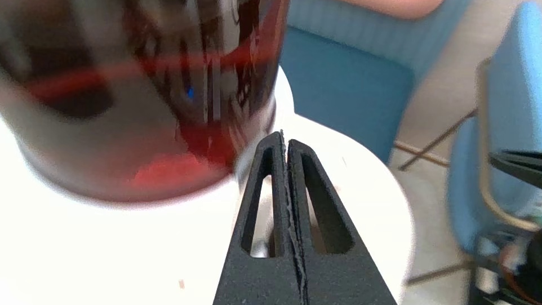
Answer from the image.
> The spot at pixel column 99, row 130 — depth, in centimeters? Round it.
Roughly 17 cm.
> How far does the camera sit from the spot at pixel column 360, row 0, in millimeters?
It's 1075 mm away.
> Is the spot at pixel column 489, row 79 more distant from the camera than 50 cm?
yes
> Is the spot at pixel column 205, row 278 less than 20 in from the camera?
yes
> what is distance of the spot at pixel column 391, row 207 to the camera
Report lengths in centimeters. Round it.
About 51 cm from the camera.
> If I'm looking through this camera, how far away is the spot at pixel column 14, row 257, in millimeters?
Roughly 419 mm.
